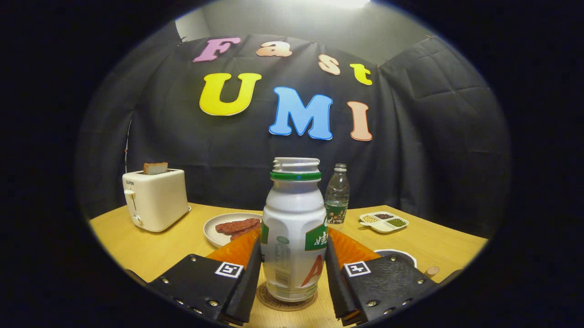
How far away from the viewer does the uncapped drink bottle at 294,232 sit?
It's about 9.5 cm away.
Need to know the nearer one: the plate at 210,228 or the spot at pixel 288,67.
the plate at 210,228
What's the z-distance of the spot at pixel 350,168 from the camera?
The spot at pixel 350,168 sits about 80.4 cm away.
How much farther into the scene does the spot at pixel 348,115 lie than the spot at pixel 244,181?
Roughly 13.7 cm farther from the camera.
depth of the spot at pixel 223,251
Estimated at 8.6 cm.
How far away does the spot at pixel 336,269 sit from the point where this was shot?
Maybe 7.1 cm.
